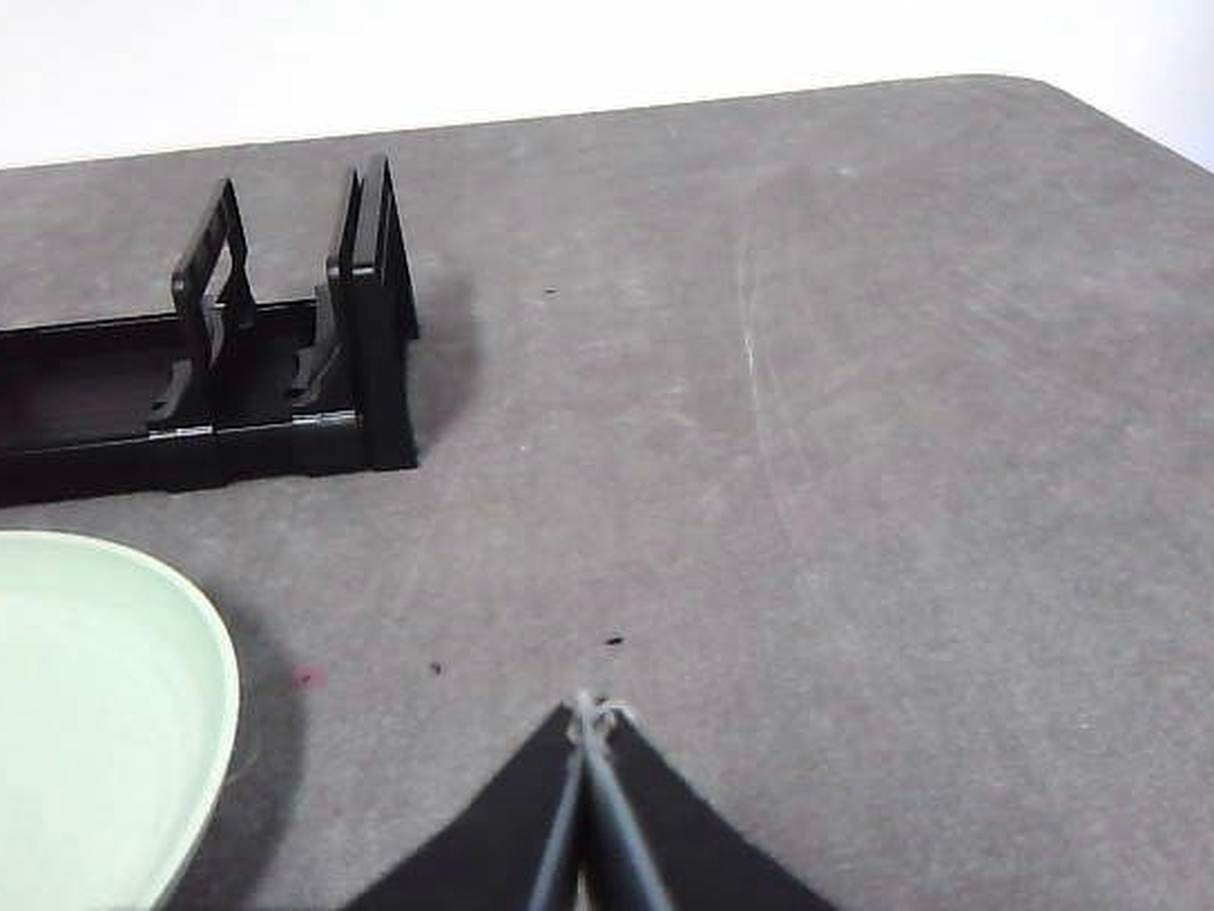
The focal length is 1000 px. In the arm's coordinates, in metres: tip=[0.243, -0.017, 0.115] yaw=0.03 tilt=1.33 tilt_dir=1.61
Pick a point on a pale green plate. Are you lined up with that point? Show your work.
Pale green plate: pixel (50, 670)
Where the gripper would land if it went straight down: below the image
Offset right in the image ≈ -0.164 m
Offset up in the image ≈ 0.126 m
Image right, in the arm's axes = (cos(yaw), sin(yaw)) = (cos(0.03), sin(0.03)) = (1.000, 0.030)
Image up, in the arm's axes = (-sin(yaw), cos(yaw)) = (-0.030, 1.000)
Move = offset right × image right + offset up × image up = -0.164 × (1.000, 0.030) + 0.126 × (-0.030, 1.000) = (-0.168, 0.121) m
Target = tip + move = (0.243, -0.017) + (-0.168, 0.121) = (0.075, 0.104) m
Distance to move = √((-0.168)² + 0.121²) = 0.207 m
Lined up (within 0.02 m)? 0.207 ≥ 0.02, so no
